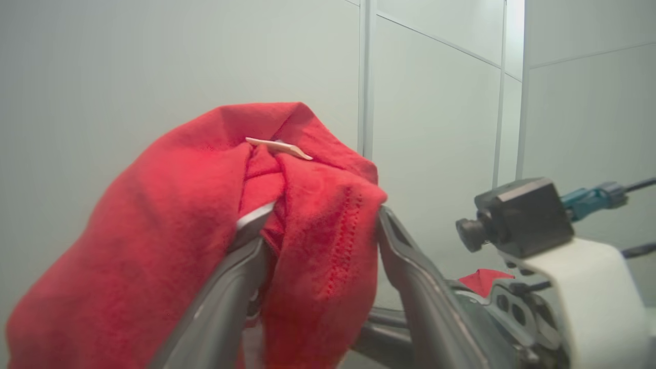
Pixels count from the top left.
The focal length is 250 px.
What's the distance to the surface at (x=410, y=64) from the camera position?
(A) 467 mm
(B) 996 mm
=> (B)
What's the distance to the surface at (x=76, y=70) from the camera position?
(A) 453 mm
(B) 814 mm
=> (A)
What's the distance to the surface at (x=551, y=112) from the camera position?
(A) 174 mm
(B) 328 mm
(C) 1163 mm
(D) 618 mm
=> (C)
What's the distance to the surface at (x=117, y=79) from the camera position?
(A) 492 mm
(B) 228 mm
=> (A)
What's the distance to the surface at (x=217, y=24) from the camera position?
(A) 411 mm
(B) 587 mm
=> (B)
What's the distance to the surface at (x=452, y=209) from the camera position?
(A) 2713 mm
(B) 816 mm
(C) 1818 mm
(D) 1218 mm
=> (D)
